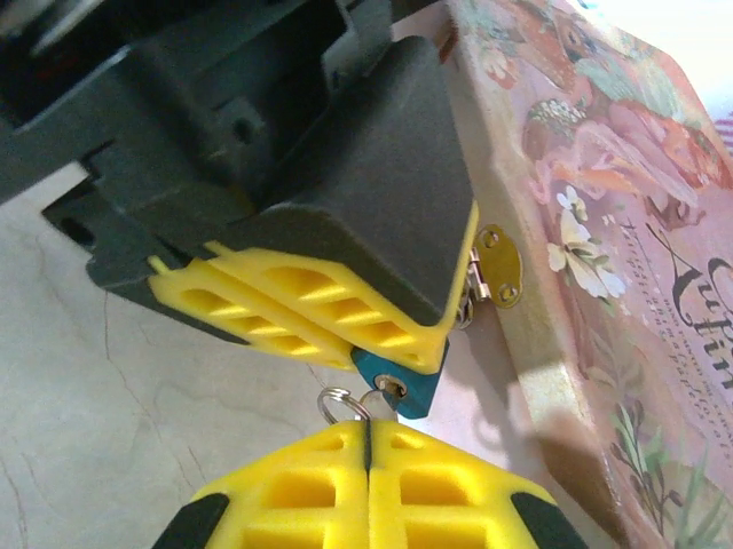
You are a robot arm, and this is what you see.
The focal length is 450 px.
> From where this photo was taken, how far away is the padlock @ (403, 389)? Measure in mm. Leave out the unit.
106
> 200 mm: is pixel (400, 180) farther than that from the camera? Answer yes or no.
No
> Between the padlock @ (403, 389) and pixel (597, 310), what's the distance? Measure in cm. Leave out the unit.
5.7
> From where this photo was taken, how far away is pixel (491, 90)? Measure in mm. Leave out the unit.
133
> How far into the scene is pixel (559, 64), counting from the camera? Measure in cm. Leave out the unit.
16.4
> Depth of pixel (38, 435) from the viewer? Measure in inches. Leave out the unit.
4.7
